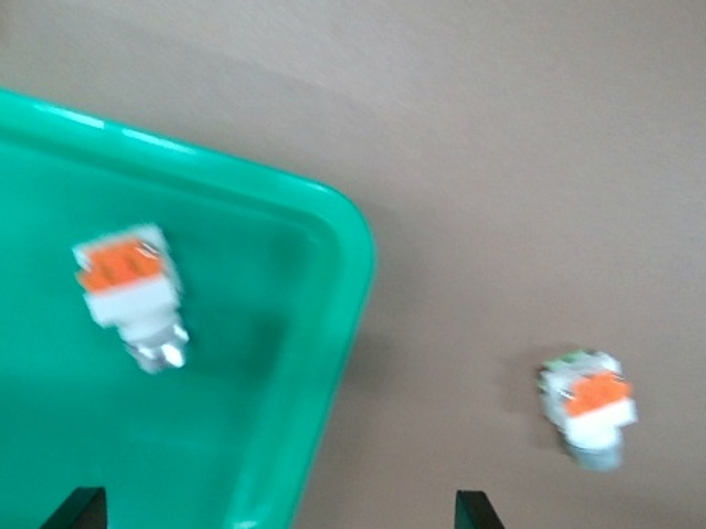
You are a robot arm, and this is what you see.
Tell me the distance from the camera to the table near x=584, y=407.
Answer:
316 millimeters.
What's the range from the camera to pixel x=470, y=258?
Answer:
309 millimeters.
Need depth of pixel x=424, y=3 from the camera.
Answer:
271 millimeters.
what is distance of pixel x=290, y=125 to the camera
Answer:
275 millimeters.
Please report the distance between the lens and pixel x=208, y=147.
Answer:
270 millimeters.
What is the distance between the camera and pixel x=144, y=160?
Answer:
242 millimeters.
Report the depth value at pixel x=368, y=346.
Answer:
312 millimeters.
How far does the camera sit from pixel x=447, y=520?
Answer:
351 millimeters.
